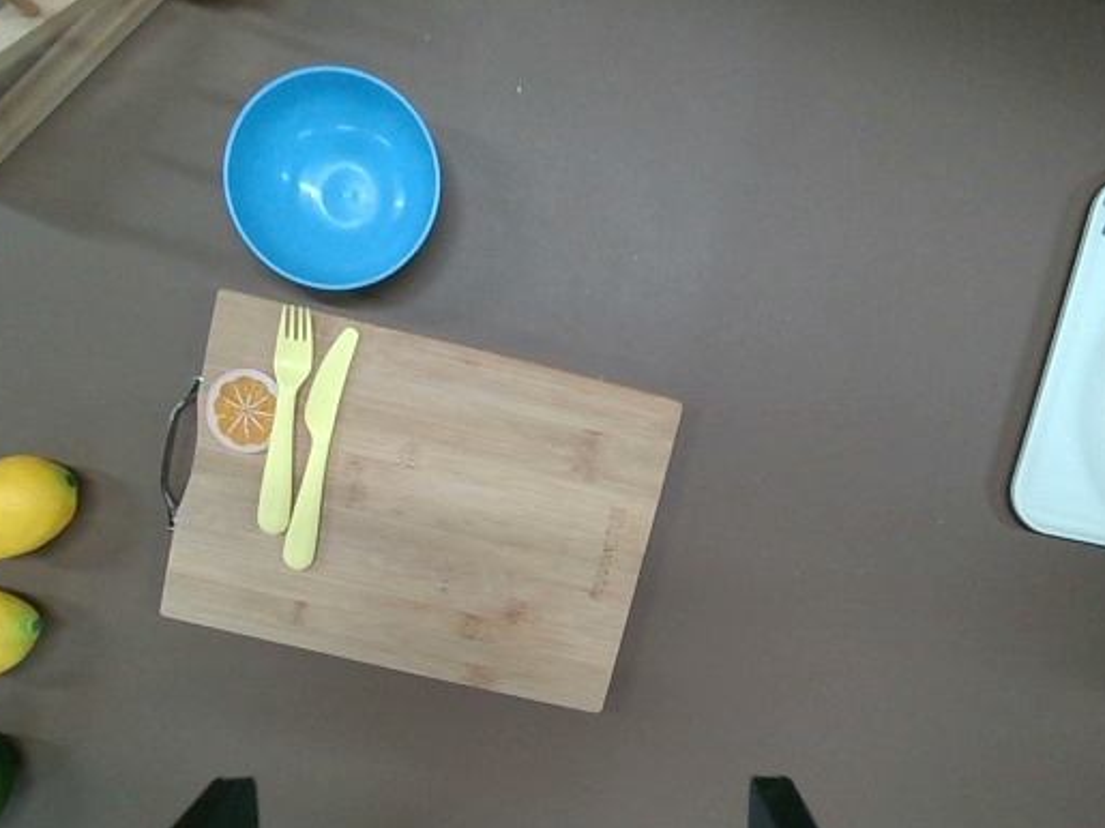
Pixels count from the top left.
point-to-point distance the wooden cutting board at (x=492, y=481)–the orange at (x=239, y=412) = 0.18 m
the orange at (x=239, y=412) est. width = 0.05 m
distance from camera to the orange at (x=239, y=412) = 0.57 m
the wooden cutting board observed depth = 0.59 m
